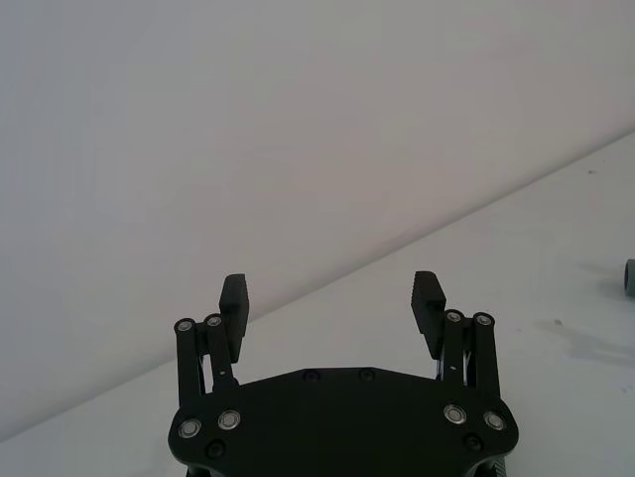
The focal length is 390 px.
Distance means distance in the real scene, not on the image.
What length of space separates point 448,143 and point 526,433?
305mm

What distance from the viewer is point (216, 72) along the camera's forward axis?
28.3 cm

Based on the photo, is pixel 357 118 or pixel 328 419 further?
pixel 357 118

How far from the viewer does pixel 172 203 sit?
0.310m

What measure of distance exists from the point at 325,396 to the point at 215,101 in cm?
25.2

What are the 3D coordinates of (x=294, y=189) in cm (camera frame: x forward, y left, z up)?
(35.4, 2.0, 4.6)

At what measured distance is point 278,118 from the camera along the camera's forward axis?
32.0cm

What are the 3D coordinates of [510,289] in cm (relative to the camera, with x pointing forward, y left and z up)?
(31.6, -15.8, -4.0)

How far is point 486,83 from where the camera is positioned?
42.2cm

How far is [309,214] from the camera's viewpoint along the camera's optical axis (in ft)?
1.224

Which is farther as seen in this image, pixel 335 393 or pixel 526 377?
pixel 526 377

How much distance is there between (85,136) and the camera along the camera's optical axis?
266 mm

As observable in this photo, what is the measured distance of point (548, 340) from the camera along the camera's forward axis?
0.876 ft

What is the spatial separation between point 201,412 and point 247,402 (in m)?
0.011

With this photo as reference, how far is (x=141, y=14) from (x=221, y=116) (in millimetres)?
82

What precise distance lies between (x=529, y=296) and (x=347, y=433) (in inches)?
10.61

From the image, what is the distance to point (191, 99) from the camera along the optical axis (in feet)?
0.932

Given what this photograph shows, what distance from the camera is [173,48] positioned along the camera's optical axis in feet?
0.870

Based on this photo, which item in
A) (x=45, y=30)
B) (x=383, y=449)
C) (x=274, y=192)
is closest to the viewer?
(x=383, y=449)

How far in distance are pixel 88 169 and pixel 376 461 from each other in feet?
0.908

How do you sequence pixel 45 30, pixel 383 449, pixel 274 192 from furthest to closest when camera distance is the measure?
pixel 274 192 → pixel 45 30 → pixel 383 449

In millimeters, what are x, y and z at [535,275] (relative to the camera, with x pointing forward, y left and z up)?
(328, -185, -30)
